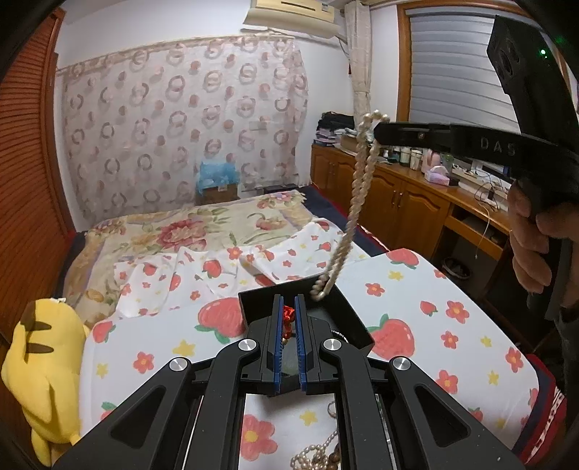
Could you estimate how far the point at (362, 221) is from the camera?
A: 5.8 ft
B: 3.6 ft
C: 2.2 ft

A

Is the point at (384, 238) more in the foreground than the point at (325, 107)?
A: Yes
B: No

A

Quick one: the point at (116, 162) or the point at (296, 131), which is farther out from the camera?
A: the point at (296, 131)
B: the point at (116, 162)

A

